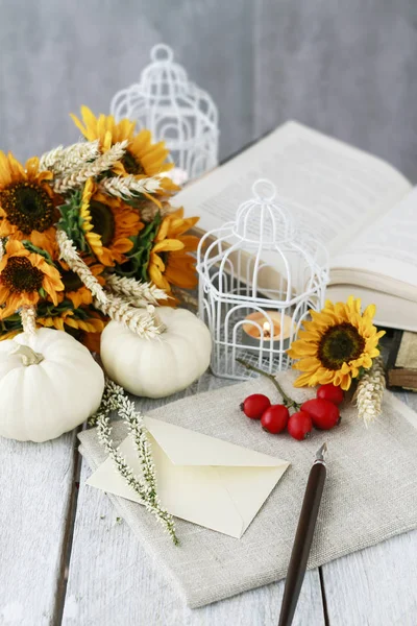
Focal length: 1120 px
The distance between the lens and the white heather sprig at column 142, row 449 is 25 inches.
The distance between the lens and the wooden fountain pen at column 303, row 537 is 23 inches.
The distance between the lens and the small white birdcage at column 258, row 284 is 32 inches.
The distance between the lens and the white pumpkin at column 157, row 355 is 27 inches.
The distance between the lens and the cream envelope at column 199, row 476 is 25 inches.
